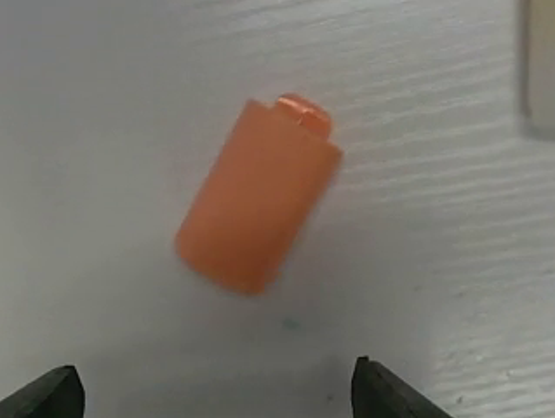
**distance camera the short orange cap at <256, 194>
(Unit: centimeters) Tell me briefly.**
Around 15.6cm.

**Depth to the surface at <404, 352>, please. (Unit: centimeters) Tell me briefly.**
About 16.8cm from the camera.

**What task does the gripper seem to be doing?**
Reaching for a small object

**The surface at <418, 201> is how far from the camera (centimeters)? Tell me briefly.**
16.4cm, roughly.

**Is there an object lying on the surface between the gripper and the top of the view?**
Yes, there is an object lying on the surface there.

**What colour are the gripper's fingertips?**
The gripper's fingertips are black.

